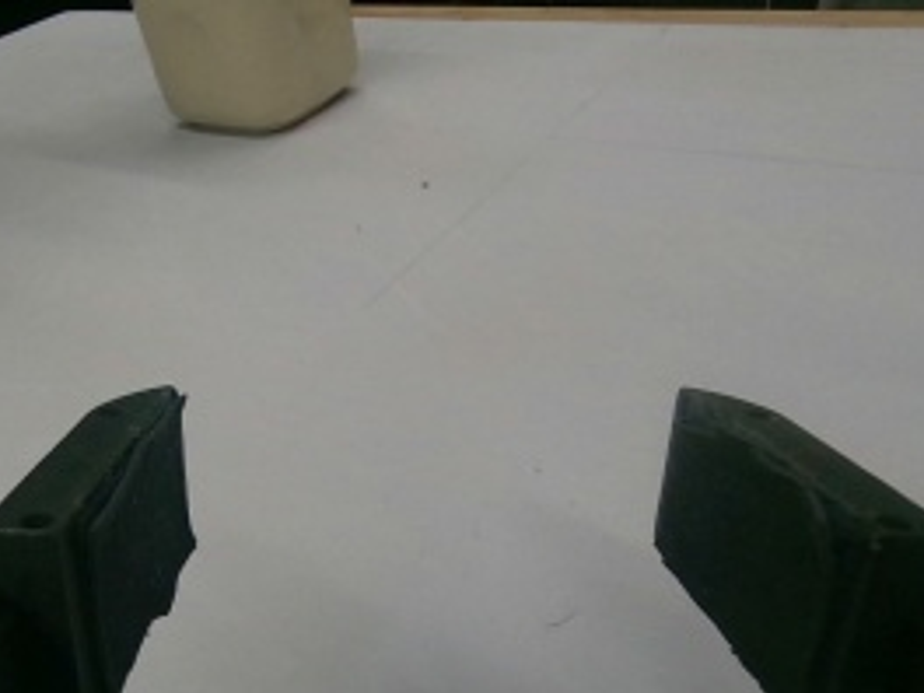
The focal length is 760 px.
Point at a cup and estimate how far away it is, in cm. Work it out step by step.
Location: (246, 61)
Edges: (152, 66), (355, 66)
Span in pixels = 355 - 152 = 203 px
Real span ≈ 9.6 cm
Depth = focal length * real span / span in pixels = 760 * 9.6 / 203 = 35.9 cm
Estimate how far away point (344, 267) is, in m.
0.251
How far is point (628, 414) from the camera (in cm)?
18.0
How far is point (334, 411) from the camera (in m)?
0.198
